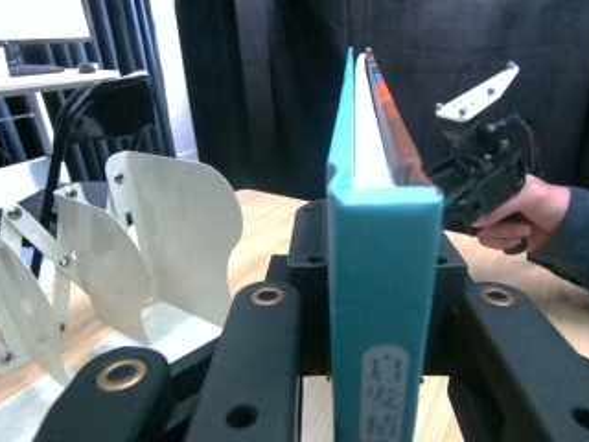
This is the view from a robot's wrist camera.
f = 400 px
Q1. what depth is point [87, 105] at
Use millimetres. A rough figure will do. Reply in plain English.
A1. In this image, the depth of point [87, 105] is roughly 920 millimetres.

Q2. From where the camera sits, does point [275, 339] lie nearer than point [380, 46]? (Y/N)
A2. Y

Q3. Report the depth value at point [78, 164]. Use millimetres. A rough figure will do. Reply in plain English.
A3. The camera is separated from point [78, 164] by 2188 millimetres.

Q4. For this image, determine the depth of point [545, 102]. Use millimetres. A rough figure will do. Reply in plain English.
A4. The distance between the camera and point [545, 102] comes out to 1045 millimetres.

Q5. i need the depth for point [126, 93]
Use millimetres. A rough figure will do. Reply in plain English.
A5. The distance from the camera to point [126, 93] is 1025 millimetres.

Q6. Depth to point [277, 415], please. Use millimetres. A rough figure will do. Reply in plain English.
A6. In this image, the depth of point [277, 415] is roughly 47 millimetres.

